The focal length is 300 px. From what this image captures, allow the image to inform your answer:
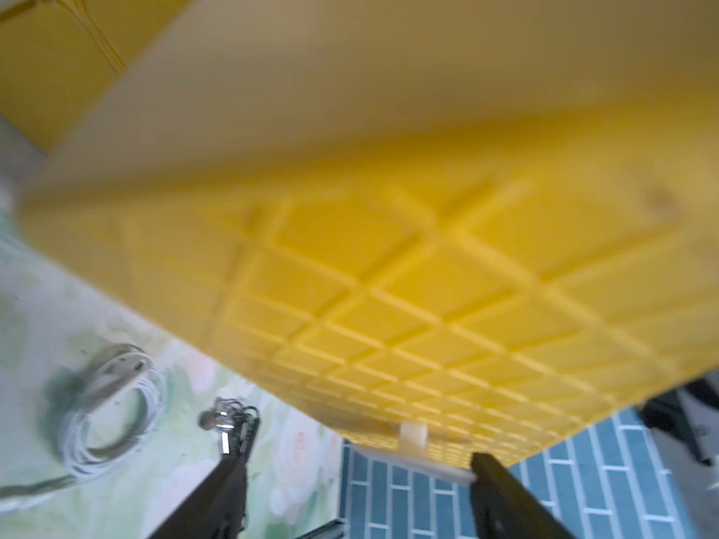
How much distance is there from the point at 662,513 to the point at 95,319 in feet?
2.54

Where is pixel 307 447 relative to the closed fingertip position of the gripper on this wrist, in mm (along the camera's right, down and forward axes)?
(-74, 185, 329)

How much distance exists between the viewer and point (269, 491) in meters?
0.32

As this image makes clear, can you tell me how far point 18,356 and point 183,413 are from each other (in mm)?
108

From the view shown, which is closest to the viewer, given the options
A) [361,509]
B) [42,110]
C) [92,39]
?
[92,39]

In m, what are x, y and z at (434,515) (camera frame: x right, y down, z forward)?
(0.137, 0.422, 0.527)

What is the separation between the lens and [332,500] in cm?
51.4

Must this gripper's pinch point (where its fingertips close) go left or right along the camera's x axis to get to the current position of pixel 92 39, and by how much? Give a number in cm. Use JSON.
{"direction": "left", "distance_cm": 9.4}

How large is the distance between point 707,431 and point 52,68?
1.225 ft

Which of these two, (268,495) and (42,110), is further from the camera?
(268,495)

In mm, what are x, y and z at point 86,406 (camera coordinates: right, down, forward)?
(-142, 66, 150)

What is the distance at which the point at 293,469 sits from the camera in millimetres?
377

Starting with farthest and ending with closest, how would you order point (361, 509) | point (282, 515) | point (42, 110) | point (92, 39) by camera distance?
point (361, 509), point (282, 515), point (42, 110), point (92, 39)

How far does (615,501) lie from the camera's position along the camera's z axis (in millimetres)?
481

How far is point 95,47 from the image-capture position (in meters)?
0.11

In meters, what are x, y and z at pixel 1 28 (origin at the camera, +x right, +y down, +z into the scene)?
(-0.126, -0.080, 0.110)

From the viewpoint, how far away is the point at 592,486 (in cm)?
49.7

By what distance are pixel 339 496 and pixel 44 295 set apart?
0.58 meters

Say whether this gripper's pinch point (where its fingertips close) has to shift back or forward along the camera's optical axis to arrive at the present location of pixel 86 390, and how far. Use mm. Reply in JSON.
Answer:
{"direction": "forward", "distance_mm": 65}

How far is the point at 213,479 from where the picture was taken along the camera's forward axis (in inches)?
3.09

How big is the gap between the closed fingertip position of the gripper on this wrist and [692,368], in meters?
0.08

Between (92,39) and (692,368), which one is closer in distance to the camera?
(692,368)

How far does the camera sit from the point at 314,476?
442mm

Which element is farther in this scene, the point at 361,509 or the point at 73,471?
the point at 361,509

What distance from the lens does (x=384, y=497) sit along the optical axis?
0.56 m

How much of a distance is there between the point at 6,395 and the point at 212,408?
0.445 ft

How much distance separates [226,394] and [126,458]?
0.09 metres
